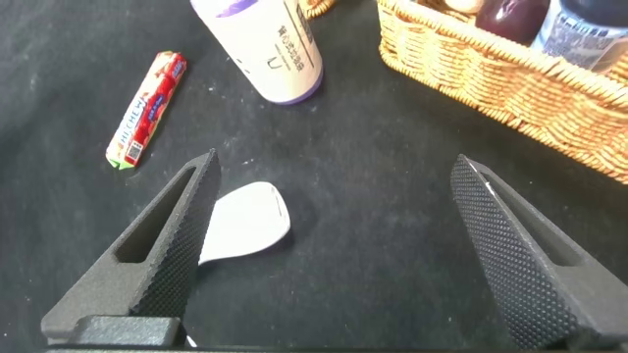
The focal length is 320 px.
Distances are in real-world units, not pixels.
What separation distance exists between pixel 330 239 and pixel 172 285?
15.6cm

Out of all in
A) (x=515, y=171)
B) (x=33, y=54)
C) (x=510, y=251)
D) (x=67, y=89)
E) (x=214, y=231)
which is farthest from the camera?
(x=33, y=54)

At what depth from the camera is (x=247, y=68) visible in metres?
0.24

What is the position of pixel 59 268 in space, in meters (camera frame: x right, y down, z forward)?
(-0.238, 0.084, 0.298)

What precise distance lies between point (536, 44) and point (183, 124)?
297 mm

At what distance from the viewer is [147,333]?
6.4 centimetres

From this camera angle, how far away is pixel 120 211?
0.30 meters

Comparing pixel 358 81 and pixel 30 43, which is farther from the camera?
pixel 30 43

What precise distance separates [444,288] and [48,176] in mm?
409

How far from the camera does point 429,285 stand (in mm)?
201

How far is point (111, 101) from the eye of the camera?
1.202 feet

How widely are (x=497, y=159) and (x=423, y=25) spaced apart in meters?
0.10

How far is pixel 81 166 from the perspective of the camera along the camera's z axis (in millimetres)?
340

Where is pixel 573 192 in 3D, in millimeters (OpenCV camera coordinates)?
(162, 8, 195)

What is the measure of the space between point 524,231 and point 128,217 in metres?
0.31

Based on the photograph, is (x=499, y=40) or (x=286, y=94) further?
(x=286, y=94)

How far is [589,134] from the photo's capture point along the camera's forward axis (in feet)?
0.59

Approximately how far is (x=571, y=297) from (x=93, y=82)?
0.48 m

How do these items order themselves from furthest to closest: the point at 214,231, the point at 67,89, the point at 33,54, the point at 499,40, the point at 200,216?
the point at 33,54 → the point at 67,89 → the point at 214,231 → the point at 499,40 → the point at 200,216

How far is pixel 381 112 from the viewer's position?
255 mm

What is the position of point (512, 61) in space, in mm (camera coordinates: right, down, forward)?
(109, -65, 172)

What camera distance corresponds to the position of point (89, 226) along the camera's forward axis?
1.006 feet

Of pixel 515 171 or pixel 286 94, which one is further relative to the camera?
pixel 286 94
